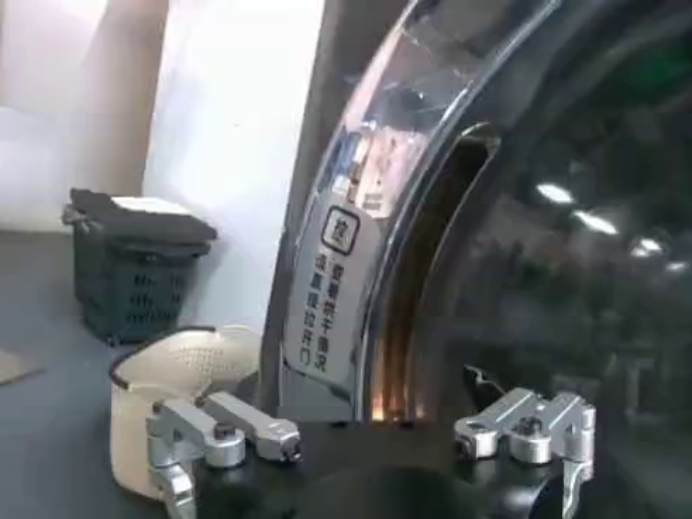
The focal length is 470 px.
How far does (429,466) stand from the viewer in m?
0.132

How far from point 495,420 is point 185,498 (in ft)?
0.314

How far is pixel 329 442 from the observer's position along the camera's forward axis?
0.478 feet

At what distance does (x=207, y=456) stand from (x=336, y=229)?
15.1cm

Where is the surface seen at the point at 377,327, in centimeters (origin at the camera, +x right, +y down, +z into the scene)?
(1.7, 3.7, 25.0)

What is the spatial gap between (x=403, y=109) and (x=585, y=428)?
16.9 cm

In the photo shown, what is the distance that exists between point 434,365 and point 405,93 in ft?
0.490

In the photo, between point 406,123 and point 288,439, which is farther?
point 406,123

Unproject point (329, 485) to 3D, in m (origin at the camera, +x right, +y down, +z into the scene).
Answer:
(-0.005, 0.061, 0.124)

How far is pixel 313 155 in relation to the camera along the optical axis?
340 millimetres

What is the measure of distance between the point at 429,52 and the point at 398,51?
0.061ft

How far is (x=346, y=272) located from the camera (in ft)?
0.838

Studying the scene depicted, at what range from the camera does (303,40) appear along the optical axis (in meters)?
1.219

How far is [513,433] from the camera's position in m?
0.143

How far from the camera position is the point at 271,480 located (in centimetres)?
12.5

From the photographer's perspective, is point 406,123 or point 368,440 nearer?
point 368,440

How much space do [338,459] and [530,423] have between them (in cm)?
6.2

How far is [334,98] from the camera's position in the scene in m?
0.326

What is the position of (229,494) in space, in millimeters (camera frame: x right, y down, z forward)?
(-32, 65, 126)

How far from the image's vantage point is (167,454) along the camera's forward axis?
5.50 inches
